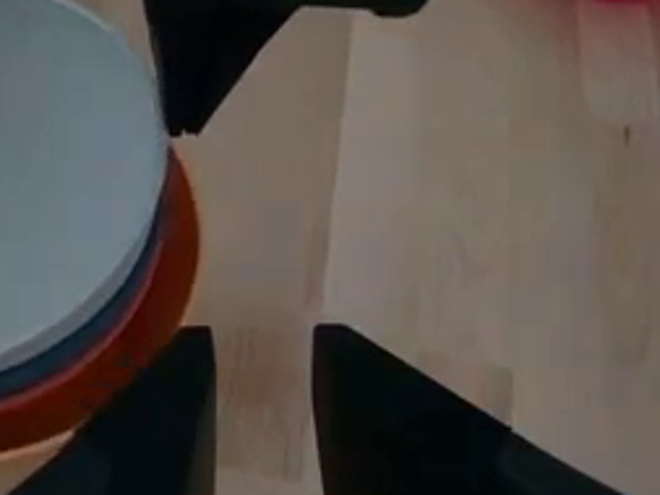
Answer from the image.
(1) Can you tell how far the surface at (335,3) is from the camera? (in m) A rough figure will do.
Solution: Along the camera's viewing axis, the surface at (335,3) is 0.17 m out.
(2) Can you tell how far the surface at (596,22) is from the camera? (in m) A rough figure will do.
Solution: Along the camera's viewing axis, the surface at (596,22) is 0.53 m out.
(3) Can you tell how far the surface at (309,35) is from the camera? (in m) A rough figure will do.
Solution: Along the camera's viewing axis, the surface at (309,35) is 0.47 m out.
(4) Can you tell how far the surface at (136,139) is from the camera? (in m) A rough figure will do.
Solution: Along the camera's viewing axis, the surface at (136,139) is 0.28 m out.
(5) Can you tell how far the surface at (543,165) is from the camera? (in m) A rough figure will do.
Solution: Along the camera's viewing axis, the surface at (543,165) is 0.46 m out.
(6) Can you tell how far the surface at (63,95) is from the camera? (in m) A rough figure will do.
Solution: Along the camera's viewing axis, the surface at (63,95) is 0.30 m out.
